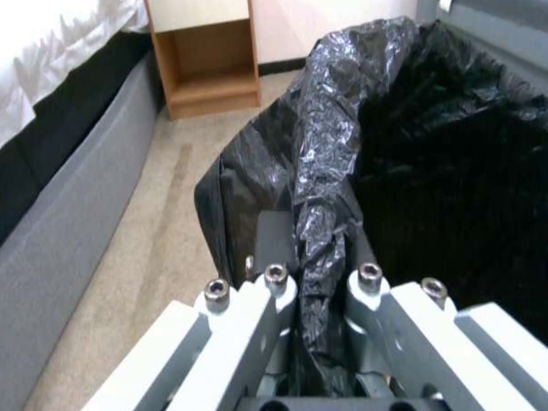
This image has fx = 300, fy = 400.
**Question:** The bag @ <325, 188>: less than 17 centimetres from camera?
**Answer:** yes

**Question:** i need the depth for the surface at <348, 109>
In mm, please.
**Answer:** Its depth is about 120 millimetres.

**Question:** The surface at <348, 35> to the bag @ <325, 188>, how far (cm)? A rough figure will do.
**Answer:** roughly 6 centimetres

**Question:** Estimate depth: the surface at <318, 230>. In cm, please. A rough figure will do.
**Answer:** It's 10 centimetres away.

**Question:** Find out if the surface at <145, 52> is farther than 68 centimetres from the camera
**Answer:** yes

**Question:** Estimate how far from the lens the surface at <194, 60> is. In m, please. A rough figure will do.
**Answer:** Maybe 1.47 metres.

